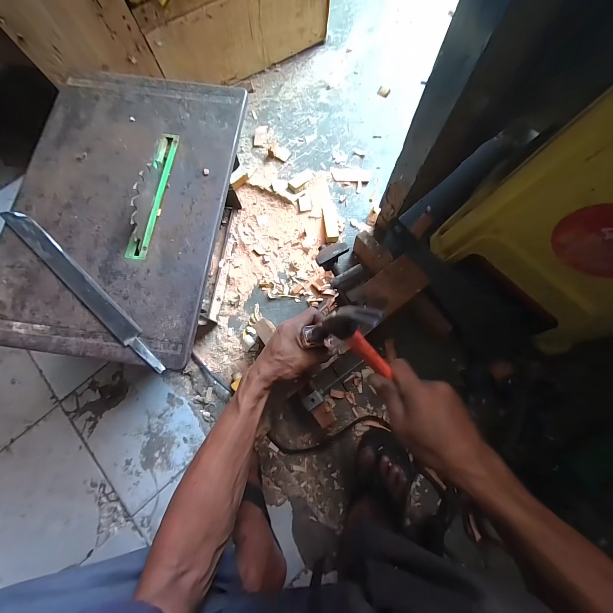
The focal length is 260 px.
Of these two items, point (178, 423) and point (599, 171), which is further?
point (178, 423)

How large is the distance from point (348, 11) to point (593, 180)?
90.7cm

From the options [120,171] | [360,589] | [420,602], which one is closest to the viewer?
[420,602]

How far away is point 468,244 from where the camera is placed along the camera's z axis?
52.6 centimetres

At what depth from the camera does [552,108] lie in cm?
60.7

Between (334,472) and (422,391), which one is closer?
(422,391)

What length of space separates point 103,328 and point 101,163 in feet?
0.910

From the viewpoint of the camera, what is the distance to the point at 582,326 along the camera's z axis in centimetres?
45.4

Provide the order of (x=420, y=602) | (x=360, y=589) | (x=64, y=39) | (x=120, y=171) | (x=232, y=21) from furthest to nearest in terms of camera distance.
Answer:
1. (x=232, y=21)
2. (x=64, y=39)
3. (x=120, y=171)
4. (x=360, y=589)
5. (x=420, y=602)

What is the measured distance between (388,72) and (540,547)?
3.301 feet

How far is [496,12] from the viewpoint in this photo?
0.850 ft

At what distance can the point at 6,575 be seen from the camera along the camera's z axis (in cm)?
50.3

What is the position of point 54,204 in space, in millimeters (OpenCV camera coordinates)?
(-405, -163, 422)

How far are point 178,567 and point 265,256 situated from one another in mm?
549

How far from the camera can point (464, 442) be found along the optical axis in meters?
0.264

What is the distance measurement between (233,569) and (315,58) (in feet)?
3.908

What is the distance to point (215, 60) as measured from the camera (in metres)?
0.693

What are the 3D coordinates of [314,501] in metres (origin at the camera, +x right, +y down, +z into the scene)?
(0.017, 0.403, 0.544)

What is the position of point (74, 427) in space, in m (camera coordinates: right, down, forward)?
(-0.505, 0.263, 0.573)

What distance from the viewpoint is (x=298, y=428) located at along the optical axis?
1.884 ft

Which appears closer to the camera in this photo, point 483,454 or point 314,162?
point 483,454

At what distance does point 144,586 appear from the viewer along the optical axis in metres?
0.256

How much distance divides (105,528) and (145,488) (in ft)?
0.348
